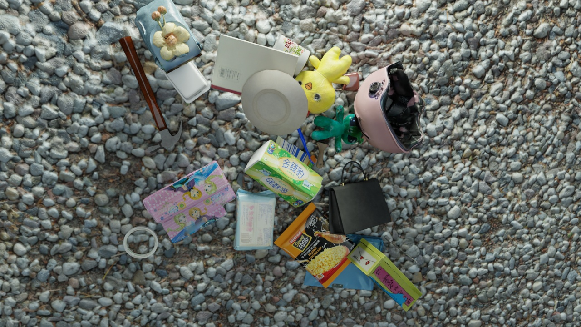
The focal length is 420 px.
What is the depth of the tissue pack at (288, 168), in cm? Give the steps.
Endpoints: (254, 151), (317, 194)
Actual size ≈ 21.2 cm
Size in the image = √((317 − 254)² + (194 − 151)²) = 76 px
Distance = focal length × actual size / size in the image = 420 × 21.2 / 76 = 117.2 cm
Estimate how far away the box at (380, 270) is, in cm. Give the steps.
Endpoints: (355, 246), (415, 301)
Actual size ≈ 24.0 cm
Size in the image = √((415 − 355)² + (301 − 246)²) = 81 px
Distance = focal length × actual size / size in the image = 420 × 24.0 / 81 = 124.4 cm
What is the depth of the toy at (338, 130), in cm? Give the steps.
Endpoints: (311, 136), (355, 116)
Actual size ≈ 13.7 cm
Size in the image = √((355 − 311)² + (136 − 116)²) = 48 px
Distance = focal length × actual size / size in the image = 420 × 13.7 / 48 = 119.9 cm
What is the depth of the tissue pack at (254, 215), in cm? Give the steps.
Endpoints: (256, 193), (253, 249)
Actual size ≈ 16.3 cm
Size in the image = √((256 − 253)² + (249 − 193)²) = 56 px
Distance = focal length × actual size / size in the image = 420 × 16.3 / 56 = 122.2 cm
